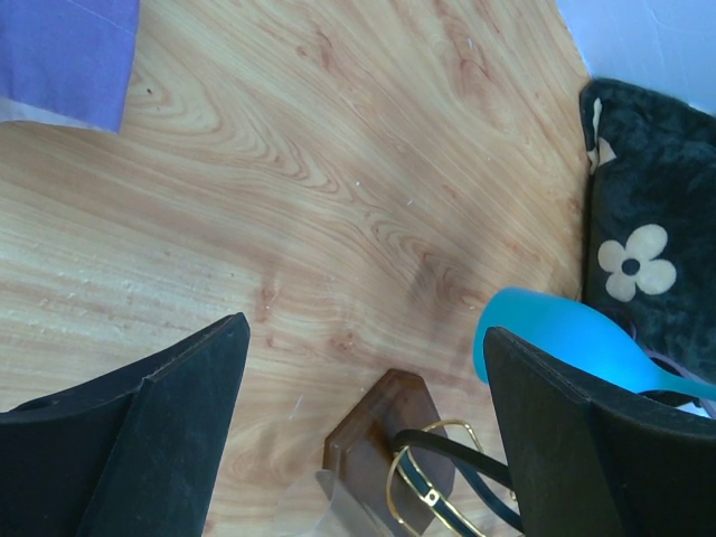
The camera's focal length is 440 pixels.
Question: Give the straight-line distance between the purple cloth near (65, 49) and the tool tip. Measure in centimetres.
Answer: From the fingertips, the distance to the purple cloth comes to 17.8 cm.

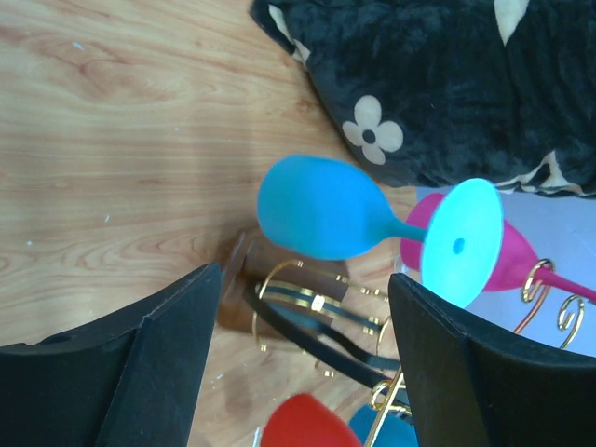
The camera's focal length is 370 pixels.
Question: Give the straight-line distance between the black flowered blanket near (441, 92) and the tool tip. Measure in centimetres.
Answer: From the fingertips, the distance to the black flowered blanket comes to 41.3 cm.

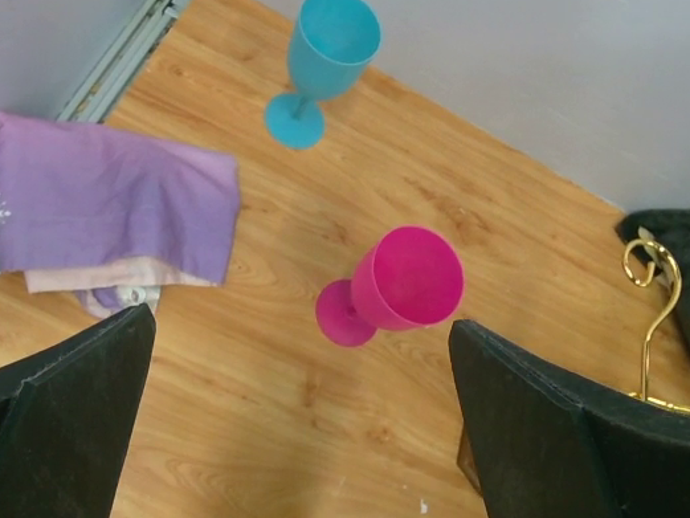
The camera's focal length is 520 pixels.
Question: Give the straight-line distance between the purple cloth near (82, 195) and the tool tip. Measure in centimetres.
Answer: From the fingertips, the distance to the purple cloth comes to 40.3 cm.

